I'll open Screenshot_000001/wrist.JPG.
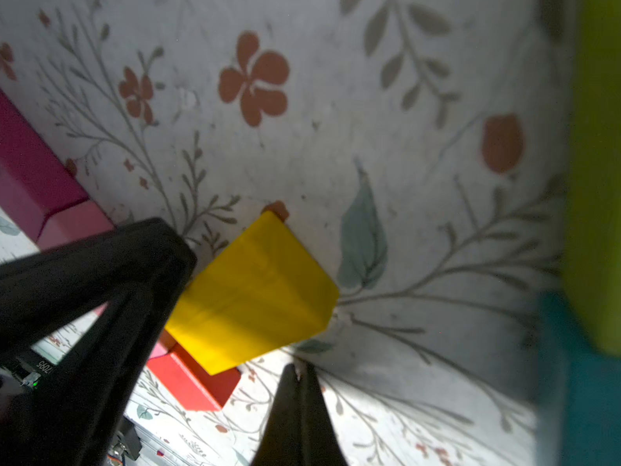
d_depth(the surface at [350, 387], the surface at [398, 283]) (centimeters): 2.6
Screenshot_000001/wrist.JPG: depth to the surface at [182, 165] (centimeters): 7.2
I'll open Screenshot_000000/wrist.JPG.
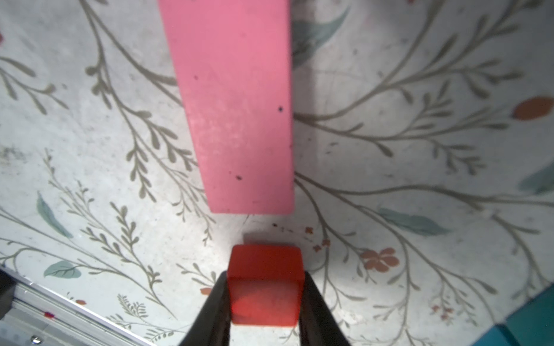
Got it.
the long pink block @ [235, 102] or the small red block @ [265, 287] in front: long pink block
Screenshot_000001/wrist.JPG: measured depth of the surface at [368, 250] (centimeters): 6.3
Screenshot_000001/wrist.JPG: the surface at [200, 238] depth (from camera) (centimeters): 8.4
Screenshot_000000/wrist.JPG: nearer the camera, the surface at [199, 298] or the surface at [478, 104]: surface at [478, 104]
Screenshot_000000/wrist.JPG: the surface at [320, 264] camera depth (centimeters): 9.5
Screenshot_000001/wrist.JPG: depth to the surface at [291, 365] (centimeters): 9.2
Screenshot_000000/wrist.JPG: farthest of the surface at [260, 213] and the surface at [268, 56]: surface at [260, 213]
